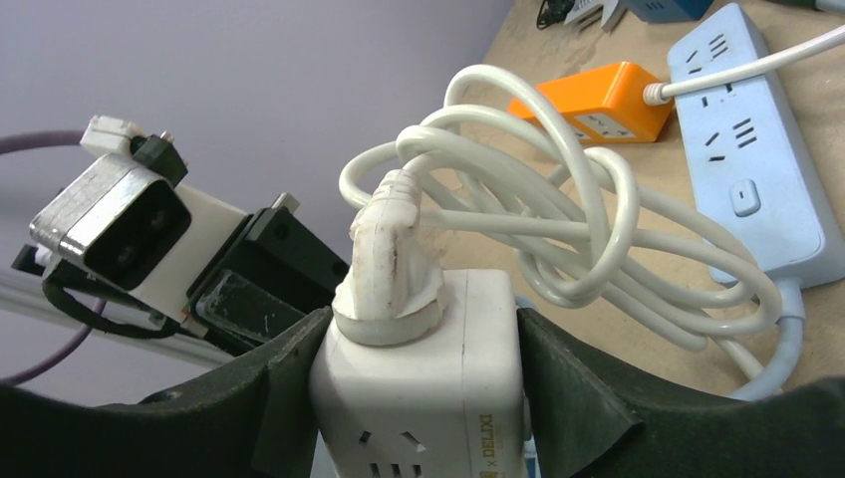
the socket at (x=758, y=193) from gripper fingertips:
158 mm
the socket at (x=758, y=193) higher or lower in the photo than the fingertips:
higher
